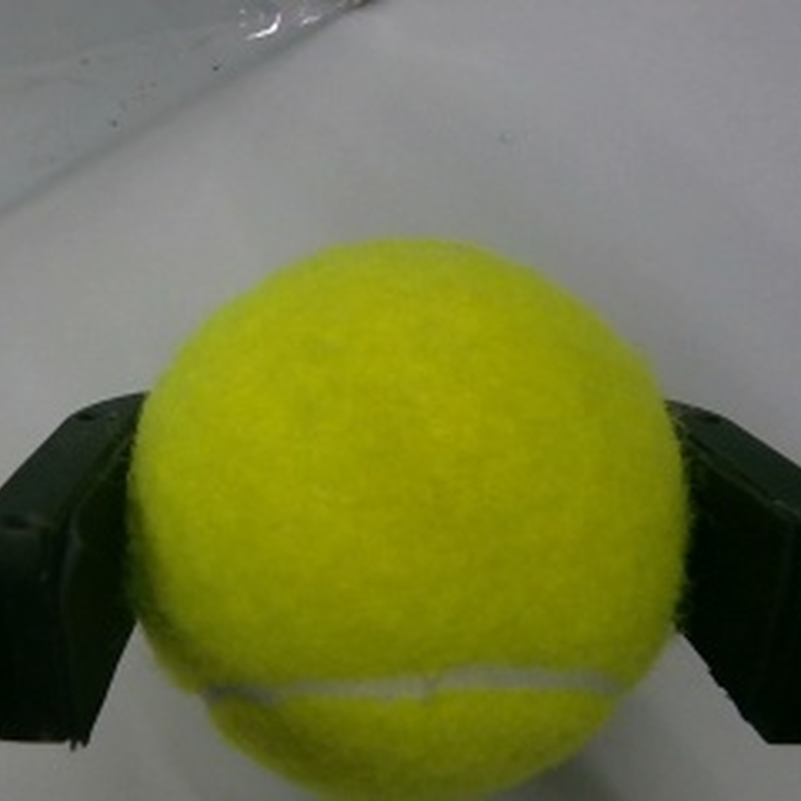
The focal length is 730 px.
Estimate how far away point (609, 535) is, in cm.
7.1
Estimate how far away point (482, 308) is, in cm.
7.6
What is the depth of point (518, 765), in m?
0.072
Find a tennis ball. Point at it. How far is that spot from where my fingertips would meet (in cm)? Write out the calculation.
Where the fingertips would meet: pixel (386, 442), depth ≈ 11.2 cm
Tennis ball: pixel (405, 472), depth ≈ 6.8 cm
Ahead = object depth − fingertip depth = 6.8 − 11.2 = -4.4 cm
Right of the fingertips ≈ -0.2 cm
Down from the fingertips ≈ 0.0 cm
Distance = √(ahead² + right² + down²) = √((-4.4)² + (-0.2)² + 0.0²) = 4.4 cm
